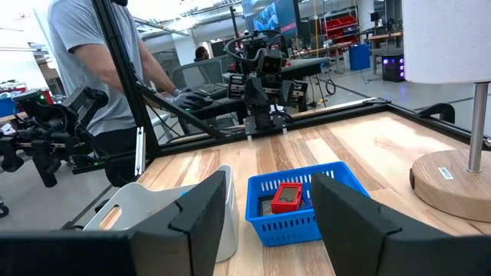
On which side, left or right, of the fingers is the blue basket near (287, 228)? Right.
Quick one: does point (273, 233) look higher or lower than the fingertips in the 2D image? Lower.
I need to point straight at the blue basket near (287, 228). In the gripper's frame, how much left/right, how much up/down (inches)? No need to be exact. Right by 2in, down by 6in.
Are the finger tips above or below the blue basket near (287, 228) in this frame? Above.
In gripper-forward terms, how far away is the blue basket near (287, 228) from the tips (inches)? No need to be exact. 6in.
